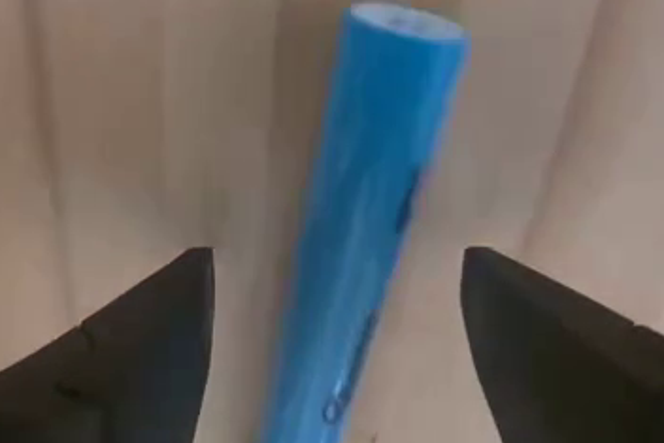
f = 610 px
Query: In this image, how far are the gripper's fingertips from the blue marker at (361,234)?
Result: 1.5 cm
